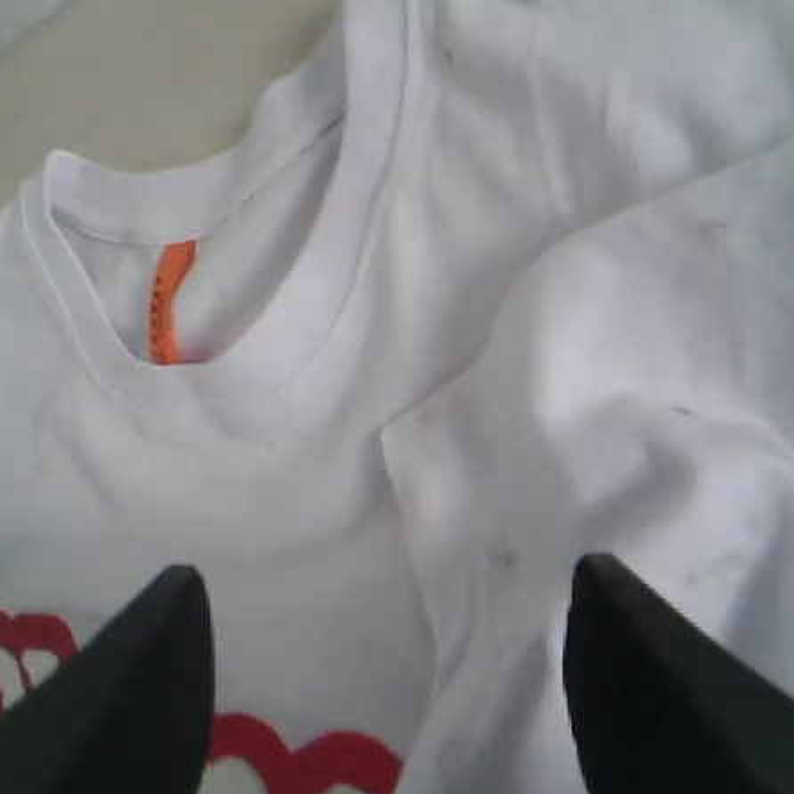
How far am I from the white T-shirt at [458, 137], measured at the fingertips (mm)? Number only.
114

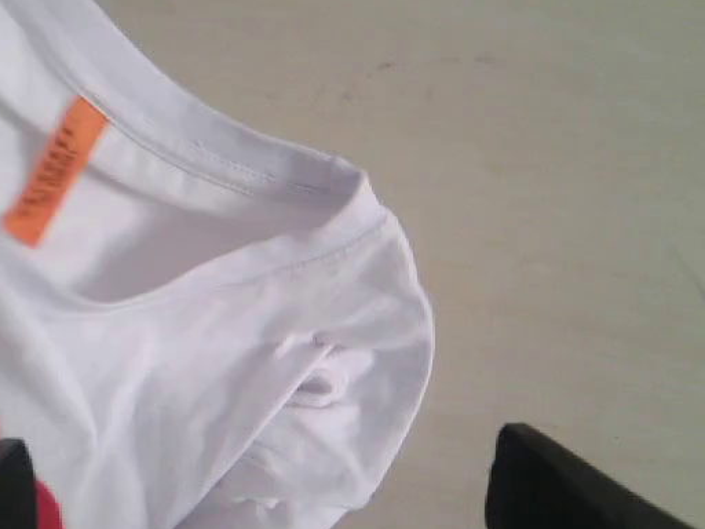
How far am I from the white T-shirt at [229, 305], measured at the fingertips (mm)? Number only.
189

